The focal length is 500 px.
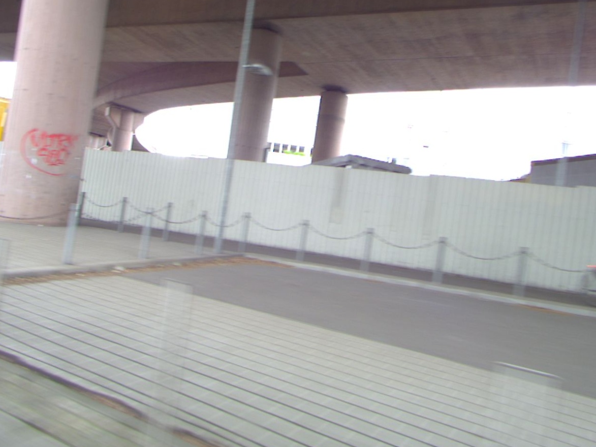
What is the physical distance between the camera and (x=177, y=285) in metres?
7.77

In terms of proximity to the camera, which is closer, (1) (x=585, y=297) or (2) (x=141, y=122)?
(1) (x=585, y=297)

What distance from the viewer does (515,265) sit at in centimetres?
1282

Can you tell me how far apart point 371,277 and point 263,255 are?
11.0 ft

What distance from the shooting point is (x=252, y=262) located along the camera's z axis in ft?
36.4

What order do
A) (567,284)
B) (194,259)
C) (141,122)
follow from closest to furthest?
(194,259) < (567,284) < (141,122)

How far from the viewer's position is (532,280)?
41.5 ft

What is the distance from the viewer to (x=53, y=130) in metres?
12.6

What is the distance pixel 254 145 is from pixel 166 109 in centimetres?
2912

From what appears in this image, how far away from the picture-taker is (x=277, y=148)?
72.2 metres

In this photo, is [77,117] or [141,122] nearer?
[77,117]

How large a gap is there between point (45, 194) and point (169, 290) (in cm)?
711

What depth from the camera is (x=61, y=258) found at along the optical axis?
8259mm

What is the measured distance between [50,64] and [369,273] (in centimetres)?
934

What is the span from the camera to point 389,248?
14.0 metres

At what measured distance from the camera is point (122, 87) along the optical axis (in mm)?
49573

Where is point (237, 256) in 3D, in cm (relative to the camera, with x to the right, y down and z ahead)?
(-136, 71, 1125)

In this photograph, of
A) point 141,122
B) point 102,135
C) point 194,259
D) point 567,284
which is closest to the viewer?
point 194,259

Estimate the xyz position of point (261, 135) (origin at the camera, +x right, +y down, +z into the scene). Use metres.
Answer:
(-1.76, -4.07, 24.08)

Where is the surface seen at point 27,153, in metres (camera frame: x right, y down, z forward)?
(-6.78, -1.68, 12.43)

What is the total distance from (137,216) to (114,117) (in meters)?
38.6

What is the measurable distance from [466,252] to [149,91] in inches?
1491

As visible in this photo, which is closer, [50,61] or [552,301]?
[552,301]
